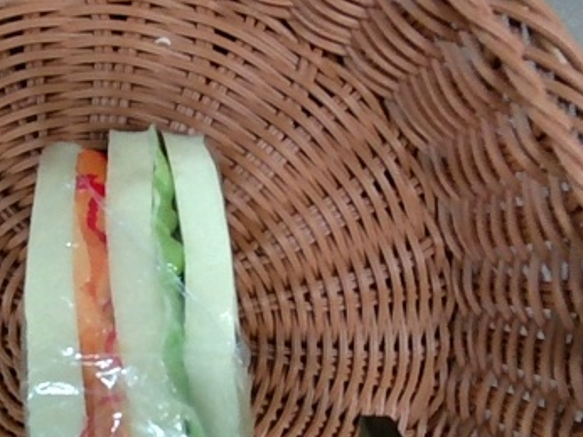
### If this photo were printed and then turned round through a full circle, which side would the round reddish-brown wicker basket @ [423, 144] be on, right or left?
right

### To push the round reddish-brown wicker basket @ [423, 144] aside, should the gripper travel along the left or right part of the frame?
right

